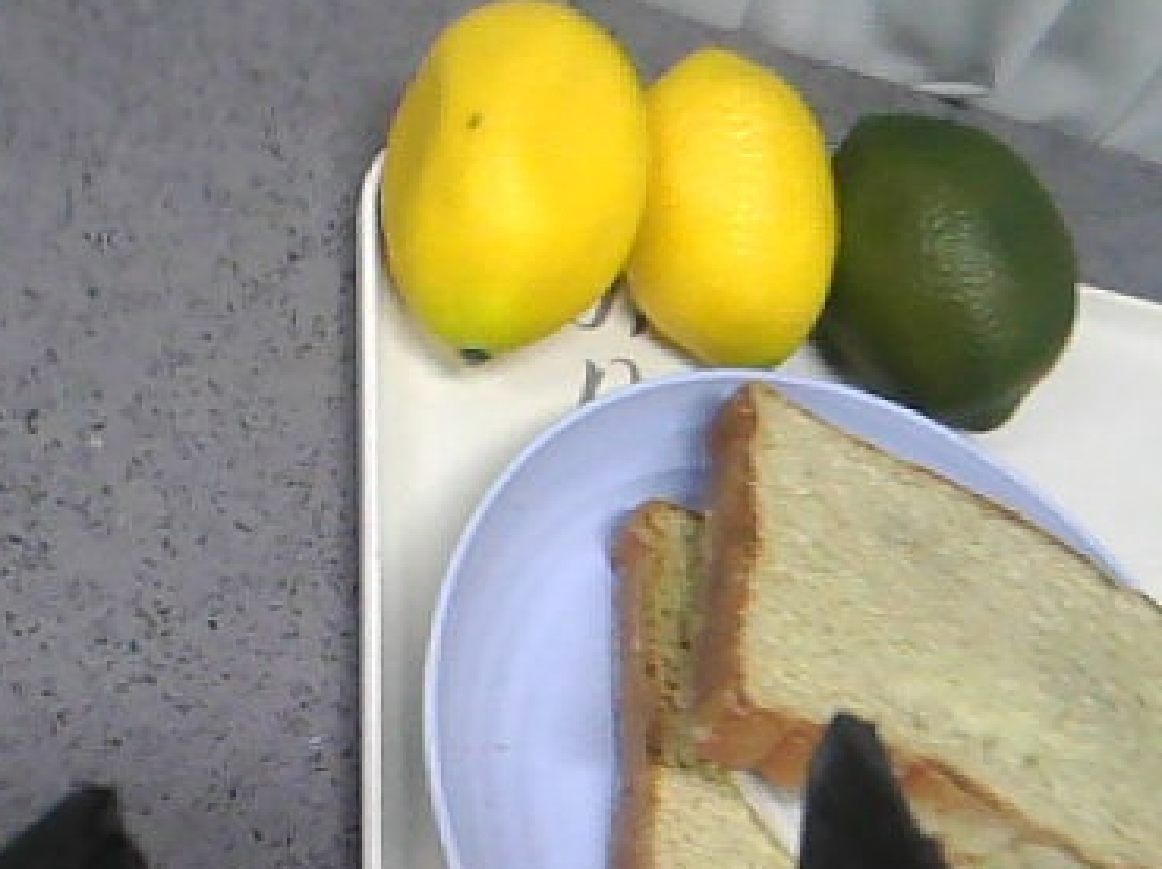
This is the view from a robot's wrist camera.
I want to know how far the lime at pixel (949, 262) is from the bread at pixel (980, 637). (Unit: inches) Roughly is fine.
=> About 4 in
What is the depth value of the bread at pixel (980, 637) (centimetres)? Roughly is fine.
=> About 34 cm
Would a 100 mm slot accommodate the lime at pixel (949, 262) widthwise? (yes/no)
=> Yes
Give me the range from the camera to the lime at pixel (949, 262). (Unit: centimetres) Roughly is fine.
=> About 40 cm
